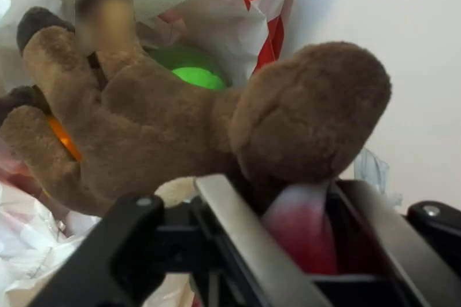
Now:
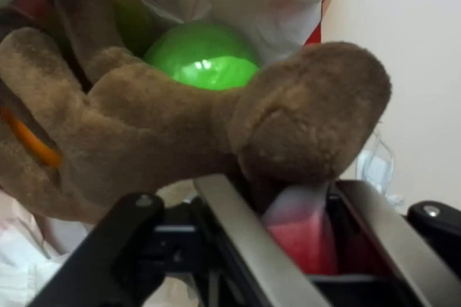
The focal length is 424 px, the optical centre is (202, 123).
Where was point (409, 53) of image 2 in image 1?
[387, 59]
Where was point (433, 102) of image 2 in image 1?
[421, 104]
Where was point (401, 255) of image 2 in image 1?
on the gripper
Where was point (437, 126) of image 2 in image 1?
[430, 126]
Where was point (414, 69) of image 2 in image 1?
[394, 74]
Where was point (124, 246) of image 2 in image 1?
on the gripper
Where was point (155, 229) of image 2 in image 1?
on the gripper
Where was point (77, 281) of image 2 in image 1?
on the gripper
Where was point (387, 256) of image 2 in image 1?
on the gripper
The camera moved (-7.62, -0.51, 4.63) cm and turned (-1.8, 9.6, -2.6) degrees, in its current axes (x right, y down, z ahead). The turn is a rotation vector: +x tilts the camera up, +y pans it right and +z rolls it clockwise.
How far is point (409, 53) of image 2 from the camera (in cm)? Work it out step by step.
Same point in image 1: (387, 59)
Lens distortion: small
Without the rotation = (387, 59) rotated by (1.8, -9.6, 2.6) degrees = (311, 56)
Disparity in x = 311 - 409 = -98 px
Pixels from centre = 311 - 202 = 109 px
Depth = (focal length * move right - pixels from centre * move ahead) / disparity = (424 * (-7.62) - 109 * 4.63) / (-98) = (-3230.88 - 504.67) / (-98) = -3735.55 / (-98) = 38.1 cm
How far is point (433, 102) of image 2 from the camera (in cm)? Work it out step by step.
Same point in image 1: (421, 104)
Lens distortion: small
Without the rotation = (421, 104) rotated by (1.8, -9.6, 2.6) degrees = (339, 100)
Disparity in x = 339 - 433 = -94 px
Pixels from centre = 339 - 202 = 137 px
Depth = (focal length * move right - pixels from centre * move ahead) / disparity = (424 * (-7.62) - 137 * 4.63) / (-94) = (-3230.88 - 634.31) / (-94) = -3865.19 / (-94) = 41.1 cm
